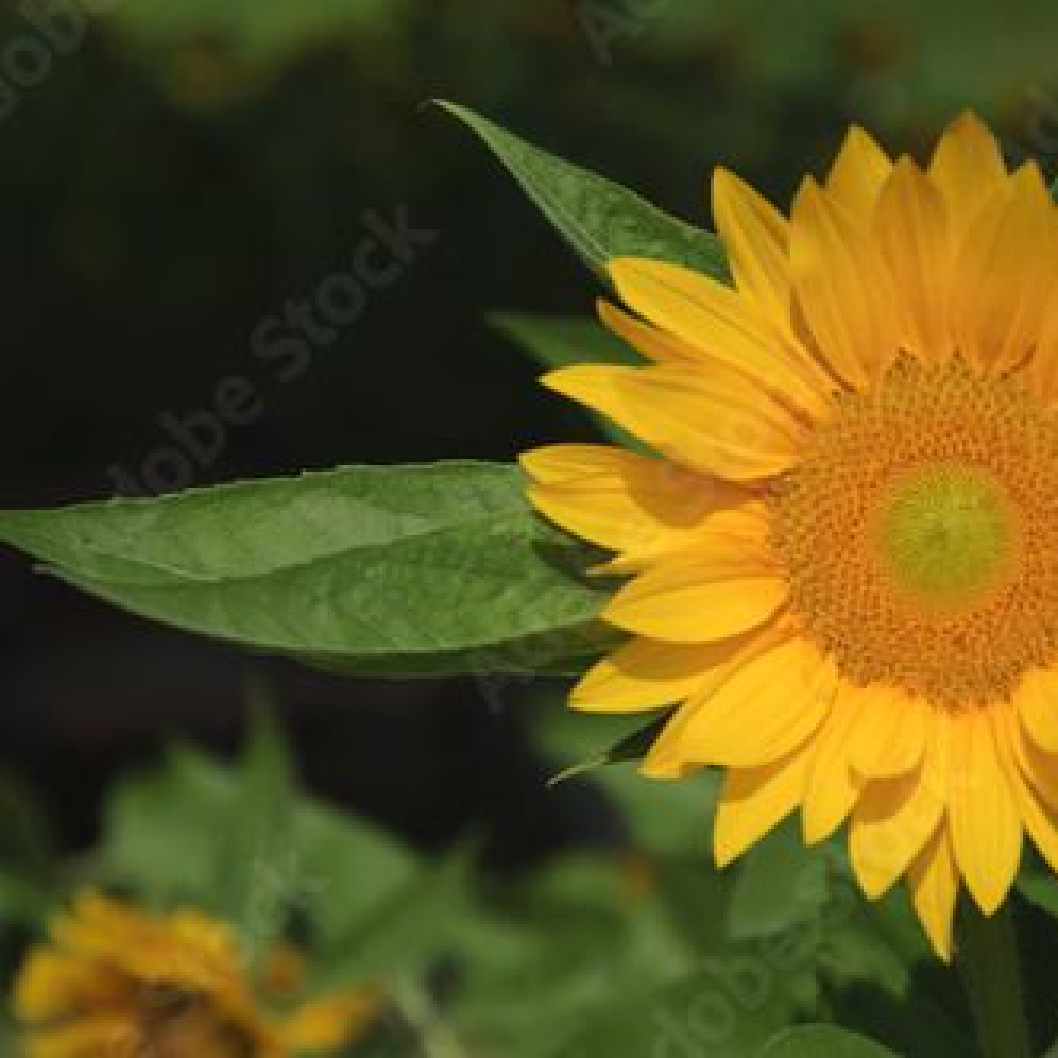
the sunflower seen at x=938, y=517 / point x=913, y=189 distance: 71mm.
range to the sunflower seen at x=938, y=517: 489mm.
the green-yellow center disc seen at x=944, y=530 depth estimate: 491mm.
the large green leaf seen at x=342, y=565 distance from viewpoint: 428mm.
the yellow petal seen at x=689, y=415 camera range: 462mm.
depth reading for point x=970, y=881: 442mm.
